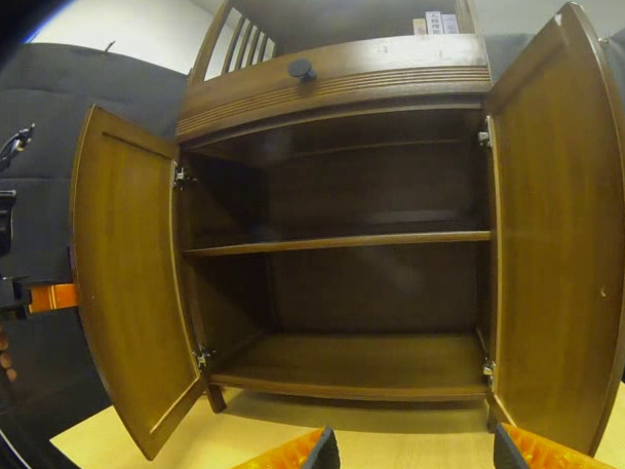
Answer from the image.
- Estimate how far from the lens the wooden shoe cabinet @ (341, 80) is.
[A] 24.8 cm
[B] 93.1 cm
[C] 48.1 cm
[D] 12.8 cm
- C
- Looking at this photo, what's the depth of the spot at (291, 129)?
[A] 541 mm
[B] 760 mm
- A
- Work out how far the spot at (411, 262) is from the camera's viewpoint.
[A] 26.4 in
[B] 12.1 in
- A
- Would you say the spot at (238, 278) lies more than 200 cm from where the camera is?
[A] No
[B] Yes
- A
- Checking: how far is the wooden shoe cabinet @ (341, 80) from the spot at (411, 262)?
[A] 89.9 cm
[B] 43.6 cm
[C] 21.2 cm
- B
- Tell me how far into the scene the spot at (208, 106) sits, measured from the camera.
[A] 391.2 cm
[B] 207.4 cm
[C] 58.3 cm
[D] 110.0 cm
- C
